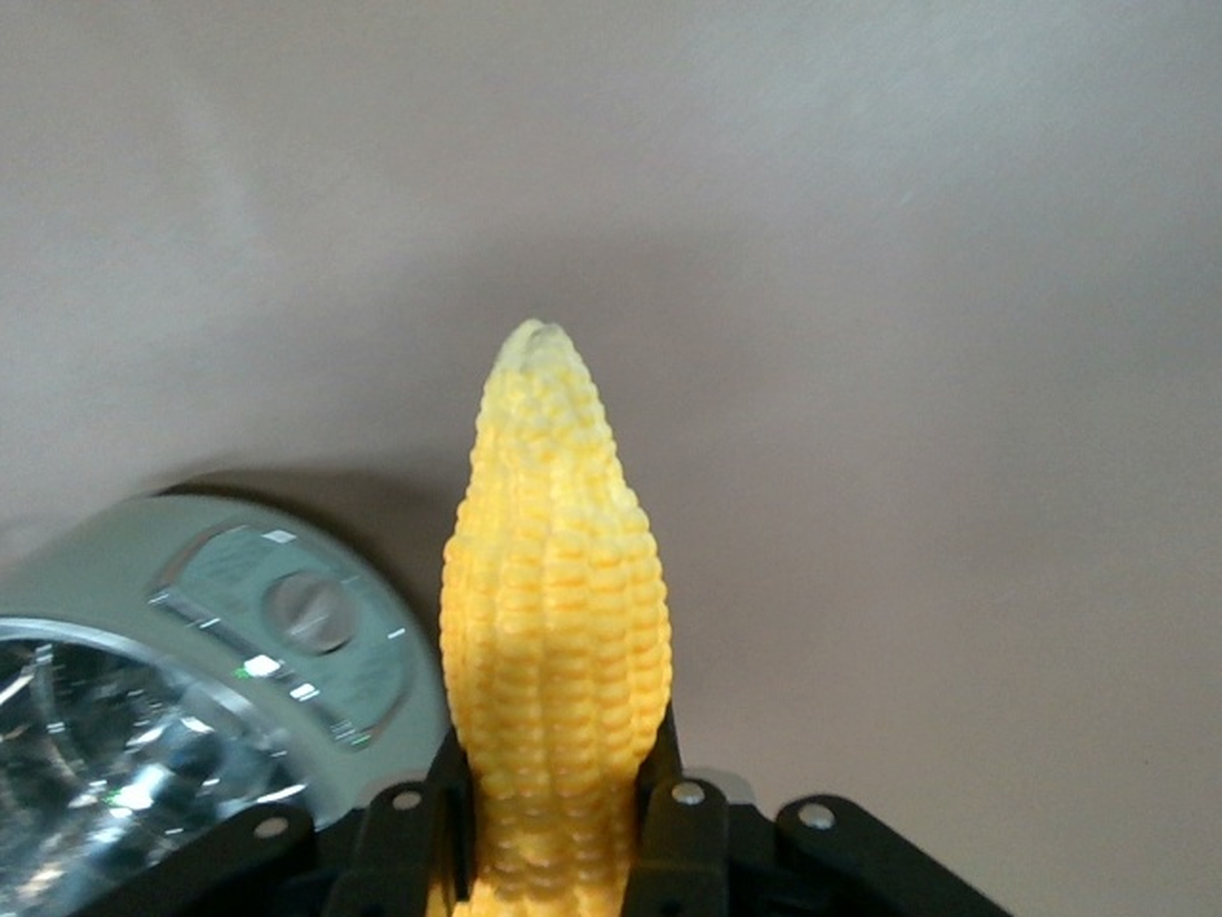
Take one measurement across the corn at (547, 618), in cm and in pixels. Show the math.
Physical size ≈ 4.1 cm
Edges: (440, 623), (668, 614)
Apparent size = √((668 - 440)² + (623 - 614)²) = 228 px
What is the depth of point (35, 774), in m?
0.404
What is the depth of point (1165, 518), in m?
0.362
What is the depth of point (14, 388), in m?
0.393
